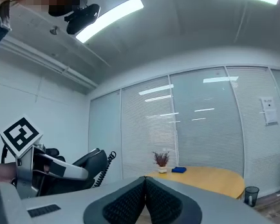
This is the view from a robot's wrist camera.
1. depth from camera for point (127, 66)
Options: 17.4 m | 8.9 m | 2.3 m | 4.5 m
2.3 m
2. Based on this photo, what's the distance between point (143, 141) and point (109, 93)?
Options: 0.6 m | 0.9 m | 1.4 m
1.4 m
3. What's the distance to point (109, 93) from the camera position?
Options: 2.3 m | 1.4 m
2.3 m
4. What distance separates point (143, 141) from the camera?
Options: 1.6 m | 0.8 m
1.6 m
5. Camera-wise, point (213, 140) or point (108, 112), which is closer?
Options: point (108, 112) | point (213, 140)
point (213, 140)
